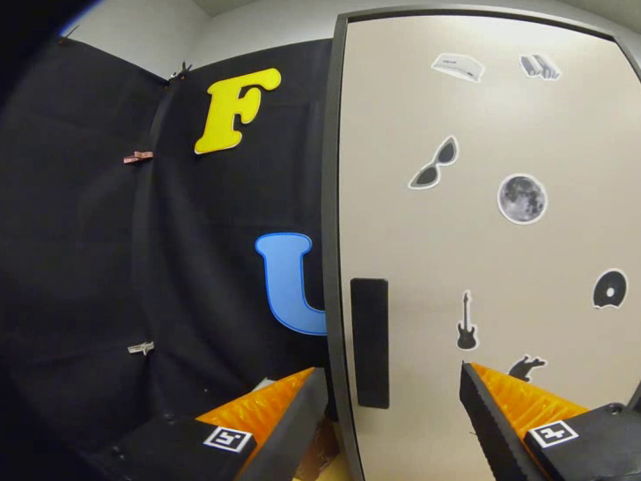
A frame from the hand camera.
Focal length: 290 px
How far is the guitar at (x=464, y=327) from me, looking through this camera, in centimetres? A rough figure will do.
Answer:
21 cm
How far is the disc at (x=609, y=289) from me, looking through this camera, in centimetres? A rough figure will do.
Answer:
15 cm
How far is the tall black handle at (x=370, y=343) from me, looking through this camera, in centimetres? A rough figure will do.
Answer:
24 cm
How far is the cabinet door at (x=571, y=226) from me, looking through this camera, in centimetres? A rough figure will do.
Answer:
17 cm
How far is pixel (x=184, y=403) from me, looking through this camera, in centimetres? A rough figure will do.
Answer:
83 cm
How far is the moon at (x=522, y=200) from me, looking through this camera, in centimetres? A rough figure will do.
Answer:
19 cm
